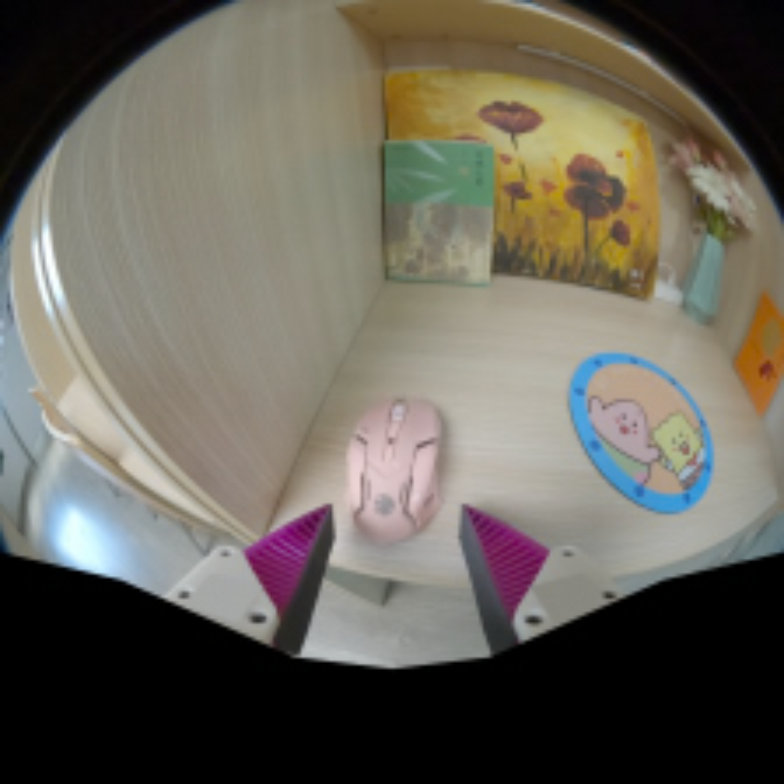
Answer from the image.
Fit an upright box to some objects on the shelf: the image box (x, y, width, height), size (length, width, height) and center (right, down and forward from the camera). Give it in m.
pink computer mouse: [346, 399, 95, 143], [0.109, 0.063, 0.040], [0.002, 0.054, 0.217] m

